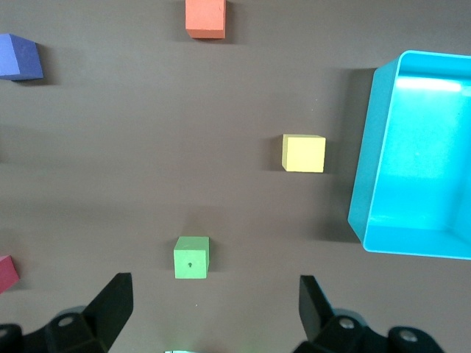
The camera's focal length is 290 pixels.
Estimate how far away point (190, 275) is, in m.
0.546
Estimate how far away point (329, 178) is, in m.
0.562
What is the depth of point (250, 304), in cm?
63.0
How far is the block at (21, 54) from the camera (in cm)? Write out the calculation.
True size: about 6.7 cm
Opposite edges: (21, 37), (21, 79)
Size in pixels = 79 - 37 = 42 px
Depth = focal length * true size / size in pixels = 290 * 6.7 / 42 = 46.3 cm
